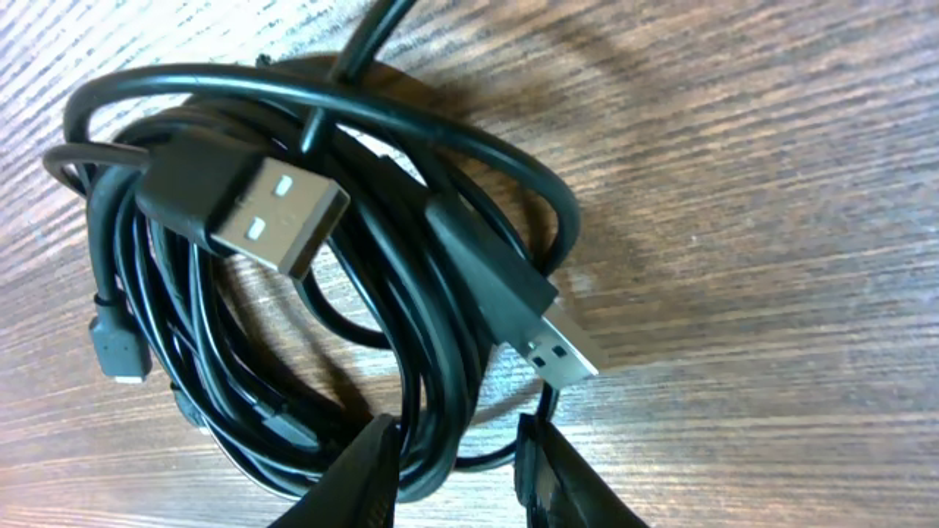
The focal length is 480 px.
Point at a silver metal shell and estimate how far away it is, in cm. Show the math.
Location: (272, 220)
Edge pixels: (255, 260), (310, 174)
Apparent size = √((310 - 255)² + (260 - 174)²) = 102 px
Physical size ≈ 1.4 cm
Depth = focal length × physical size / apparent size = 480 × 1.4 / 102 = 6.6 cm
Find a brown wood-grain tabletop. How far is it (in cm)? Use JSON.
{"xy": [763, 220], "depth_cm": 7.6}
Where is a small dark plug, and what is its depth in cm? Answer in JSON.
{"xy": [119, 352], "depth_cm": 13.0}
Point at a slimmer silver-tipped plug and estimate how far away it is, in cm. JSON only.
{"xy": [555, 349], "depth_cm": 7.8}
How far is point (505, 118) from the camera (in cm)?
8.2
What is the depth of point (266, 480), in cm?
13.4
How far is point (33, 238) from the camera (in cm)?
14.6
